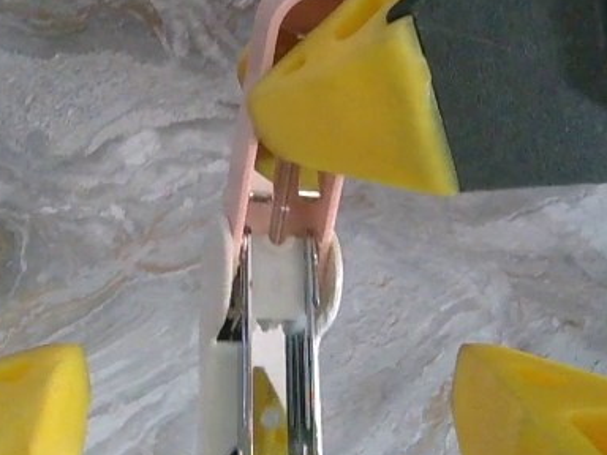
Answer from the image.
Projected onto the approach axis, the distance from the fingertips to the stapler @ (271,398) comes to 26 mm.
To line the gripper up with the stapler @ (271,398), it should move 0 mm right and 32 mm down.
